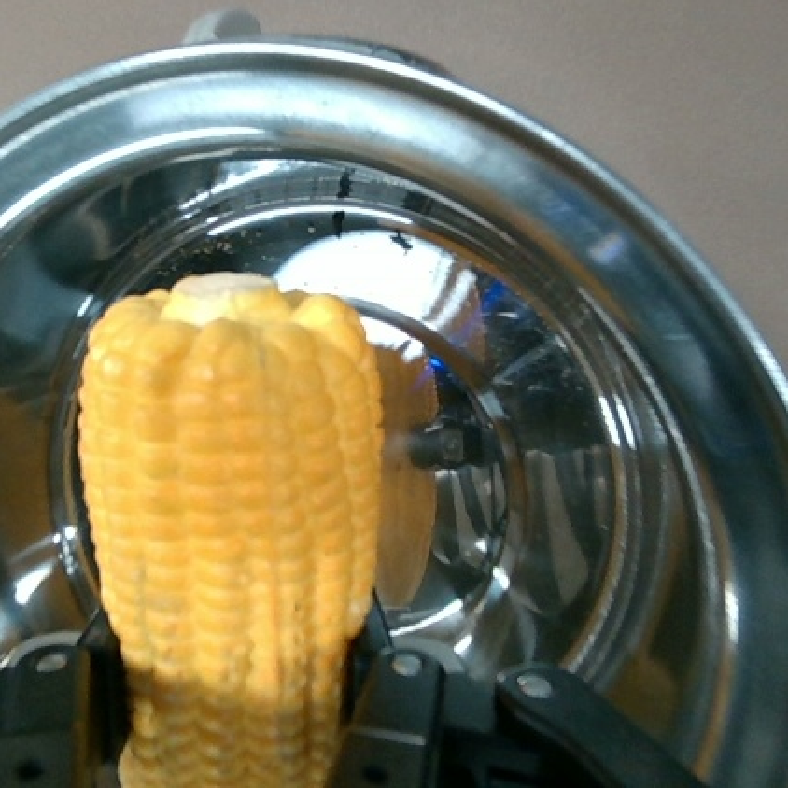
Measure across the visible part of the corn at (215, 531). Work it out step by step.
Real span ≈ 4.8 cm
Opposite edges: (94, 531), (376, 531)
Span in the image = 376 − 94 = 282 px
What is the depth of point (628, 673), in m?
0.18
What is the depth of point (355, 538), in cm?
12.4
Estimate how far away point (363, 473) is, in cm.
12.2
